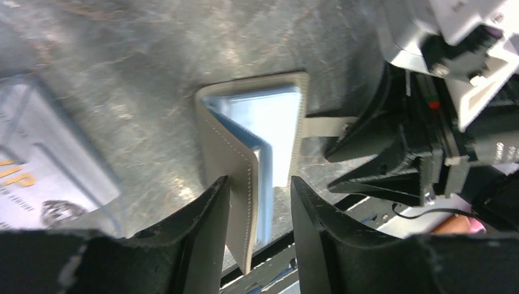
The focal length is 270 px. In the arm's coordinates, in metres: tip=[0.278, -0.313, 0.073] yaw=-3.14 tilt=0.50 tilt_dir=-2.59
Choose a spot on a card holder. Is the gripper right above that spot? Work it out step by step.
Card holder: at (254, 124)
Going straight down, the gripper lands at: (223, 126)
Gap right in the picture ≈ 0.022 m
Gap up in the picture ≈ 0.000 m
Picture right, in the arm's axes = (cos(yaw), sin(yaw)) = (cos(-3.14), sin(-3.14)) = (-1.000, -0.002)
Picture up, in the arm's axes = (-sin(yaw), cos(yaw)) = (0.002, -1.000)
Move = gap right × picture right + gap up × picture up = 0.022 × (-1.000, -0.002) + 0.000 × (0.002, -1.000) = (-0.022, 0.000) m
Goal = tip + move = (0.278, -0.313) + (-0.022, 0.000) = (0.256, -0.313) m
Length of the move = √((-0.022)² + 0.000²) = 0.022 m
Lined up (within 0.02 m)? 0.022 ≥ 0.02, so no
